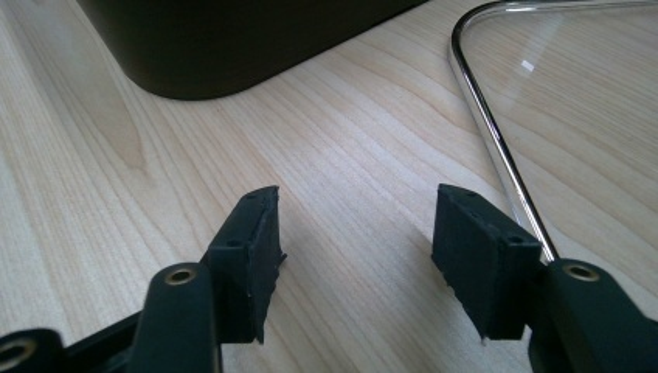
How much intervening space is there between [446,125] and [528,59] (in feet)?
0.197

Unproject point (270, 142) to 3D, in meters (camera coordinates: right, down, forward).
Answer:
(-0.022, -0.017, 0.132)

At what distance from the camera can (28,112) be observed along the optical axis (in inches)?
5.54

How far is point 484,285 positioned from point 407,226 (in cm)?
4.5

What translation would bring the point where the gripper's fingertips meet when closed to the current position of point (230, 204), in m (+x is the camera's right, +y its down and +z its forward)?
(-0.043, 0.000, 0.005)

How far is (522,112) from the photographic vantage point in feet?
0.453

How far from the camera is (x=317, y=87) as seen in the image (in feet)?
0.483

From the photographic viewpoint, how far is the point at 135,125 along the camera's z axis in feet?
0.448

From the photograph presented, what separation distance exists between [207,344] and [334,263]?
6.2 cm

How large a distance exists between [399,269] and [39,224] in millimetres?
121

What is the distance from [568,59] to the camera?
155 millimetres

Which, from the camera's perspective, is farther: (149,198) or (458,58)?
(458,58)

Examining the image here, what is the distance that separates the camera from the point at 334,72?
15.2 cm

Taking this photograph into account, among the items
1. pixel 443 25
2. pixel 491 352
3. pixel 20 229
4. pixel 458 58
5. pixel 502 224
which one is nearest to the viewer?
pixel 502 224

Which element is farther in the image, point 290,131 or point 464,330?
point 290,131

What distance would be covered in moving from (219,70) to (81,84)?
0.070 metres

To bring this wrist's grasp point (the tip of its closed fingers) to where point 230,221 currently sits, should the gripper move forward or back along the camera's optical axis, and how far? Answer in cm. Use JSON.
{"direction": "back", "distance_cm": 4.0}

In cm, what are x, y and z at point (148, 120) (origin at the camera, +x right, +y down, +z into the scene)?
(-7.4, -2.7, 13.8)

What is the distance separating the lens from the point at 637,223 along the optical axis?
4.39 inches

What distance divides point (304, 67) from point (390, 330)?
0.115 meters

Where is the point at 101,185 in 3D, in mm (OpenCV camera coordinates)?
(-82, 0, 122)

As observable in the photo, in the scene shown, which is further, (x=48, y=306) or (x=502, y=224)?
(x=48, y=306)

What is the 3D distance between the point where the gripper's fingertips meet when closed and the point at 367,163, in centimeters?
2.1

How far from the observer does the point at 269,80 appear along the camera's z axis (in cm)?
15.0

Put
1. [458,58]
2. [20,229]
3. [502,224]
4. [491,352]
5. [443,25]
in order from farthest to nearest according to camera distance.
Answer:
[443,25]
[458,58]
[20,229]
[491,352]
[502,224]

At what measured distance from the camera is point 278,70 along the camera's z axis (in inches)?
5.87

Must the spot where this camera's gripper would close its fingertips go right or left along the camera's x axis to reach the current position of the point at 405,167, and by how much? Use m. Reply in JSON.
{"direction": "right", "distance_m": 0.020}
